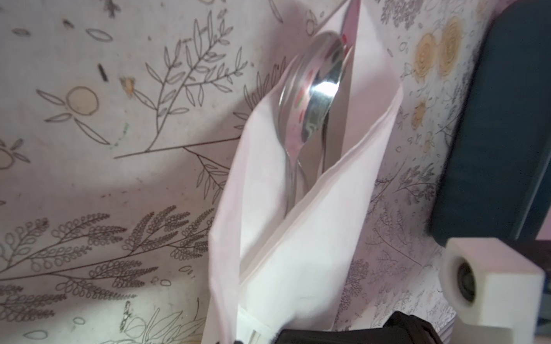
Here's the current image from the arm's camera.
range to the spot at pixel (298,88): 11.6 centimetres
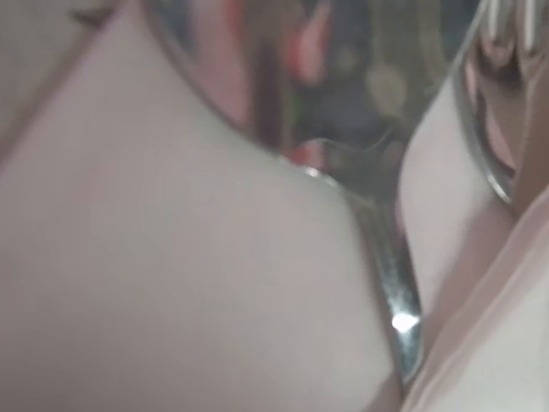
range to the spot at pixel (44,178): 5.4 centimetres
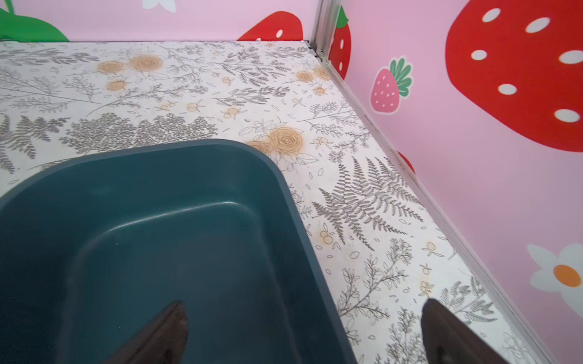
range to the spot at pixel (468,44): 24.7 centimetres
